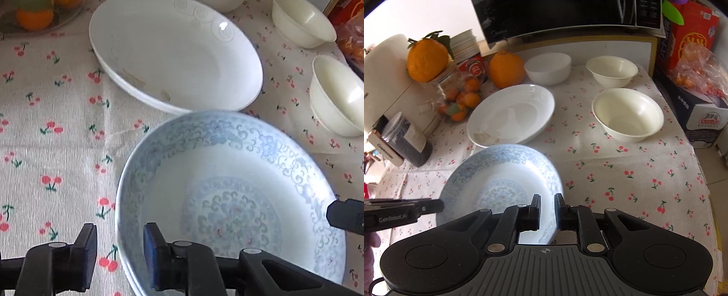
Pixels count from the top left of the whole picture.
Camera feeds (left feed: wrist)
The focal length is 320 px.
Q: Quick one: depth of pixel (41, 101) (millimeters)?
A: 231
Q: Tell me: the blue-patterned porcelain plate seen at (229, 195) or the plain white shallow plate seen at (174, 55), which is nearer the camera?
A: blue-patterned porcelain plate
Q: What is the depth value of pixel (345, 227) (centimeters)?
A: 18.6
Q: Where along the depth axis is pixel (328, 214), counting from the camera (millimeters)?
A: 198
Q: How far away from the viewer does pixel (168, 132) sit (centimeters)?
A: 22.1
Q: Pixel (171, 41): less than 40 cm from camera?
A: yes
